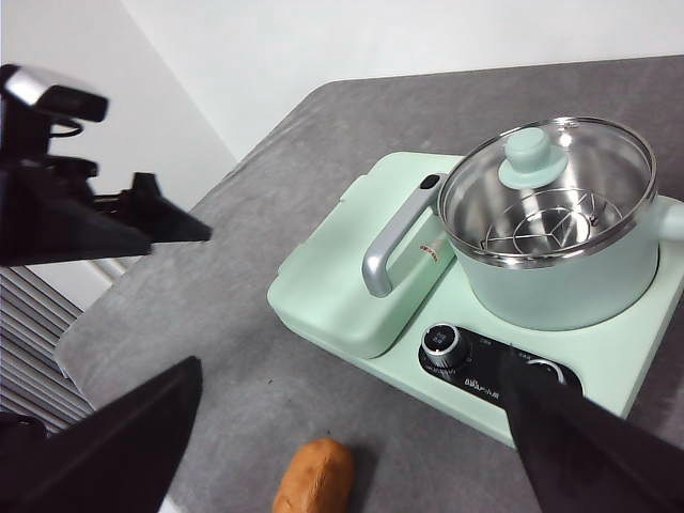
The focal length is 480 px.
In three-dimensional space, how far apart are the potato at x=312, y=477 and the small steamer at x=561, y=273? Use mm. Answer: 255 millimeters.
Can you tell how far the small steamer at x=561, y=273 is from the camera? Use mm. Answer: 331 millimeters.
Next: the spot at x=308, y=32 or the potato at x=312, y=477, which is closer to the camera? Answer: The potato at x=312, y=477.
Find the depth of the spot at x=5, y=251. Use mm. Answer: 275 millimeters.
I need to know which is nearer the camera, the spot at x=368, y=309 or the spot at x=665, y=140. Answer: The spot at x=368, y=309.
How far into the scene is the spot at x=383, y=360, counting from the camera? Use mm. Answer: 437 millimeters.
